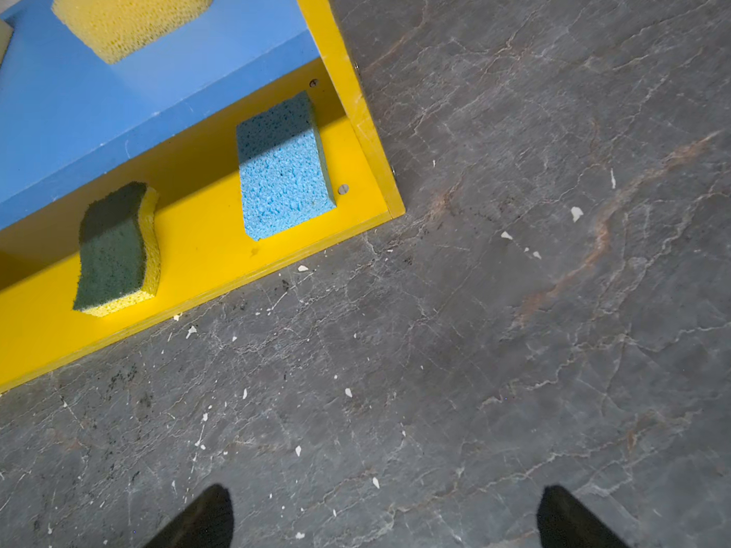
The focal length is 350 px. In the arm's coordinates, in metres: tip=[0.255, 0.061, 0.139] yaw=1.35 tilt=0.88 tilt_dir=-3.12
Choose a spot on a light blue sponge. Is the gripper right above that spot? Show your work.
Light blue sponge: pixel (284, 172)
Where the gripper would land: (450, 474)
Gap right in the picture ≈ -0.125 m
Gap up in the picture ≈ 0.215 m
Picture right, in the arm's axes = (cos(yaw), sin(yaw)) = (cos(1.35), sin(1.35)) = (0.219, 0.976)
Picture up, in the arm's axes = (-sin(yaw), cos(yaw)) = (-0.976, 0.219)
Move = gap right * picture right + gap up * picture up = -0.125 * (0.219, 0.976) + 0.215 * (-0.976, 0.219) = (-0.237, -0.075) m
Target = tip + move = (0.255, 0.061) + (-0.237, -0.075) = (0.018, -0.014) m
Length of the move = sqrt((-0.237)^2 + (-0.075)^2) = 0.249 m
Lined up (within 0.02 m)? 0.249 >= 0.02, so no
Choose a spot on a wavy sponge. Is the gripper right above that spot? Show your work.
Wavy sponge: pixel (121, 257)
Where the gripper would land: (450, 474)
Gap right in the picture ≈ -0.271 m
Gap up in the picture ≈ 0.154 m
Picture right, in the arm's axes = (cos(yaw), sin(yaw)) = (cos(1.35), sin(1.35)) = (0.219, 0.976)
Picture up, in the arm's axes = (-sin(yaw), cos(yaw)) = (-0.976, 0.219)
Move = gap right * picture right + gap up * picture up = -0.271 * (0.219, 0.976) + 0.154 * (-0.976, 0.219) = (-0.210, -0.231) m
Target = tip + move = (0.255, 0.061) + (-0.210, -0.231) = (0.045, -0.170) m
Length of the move = sqrt((-0.210)^2 + (-0.231)^2) = 0.312 m
Lined up (within 0.02 m)? 0.312 >= 0.02, so no
